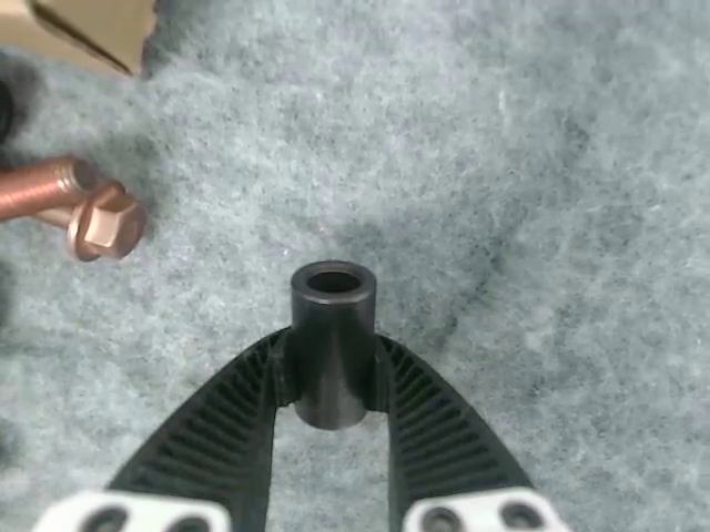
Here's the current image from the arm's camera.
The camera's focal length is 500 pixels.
What is the distance between the camera and the black sleeve (cm)? Reply in plain English.
Approximately 10.7 centimetres.
Grasp planning: width of the black sleeve (cm)? Reply in plain English.
Looks like 1.8 centimetres.
Please tell me how long the black sleeve is. (in cm) Reply in plain English.
I'd guess 4.0 centimetres.
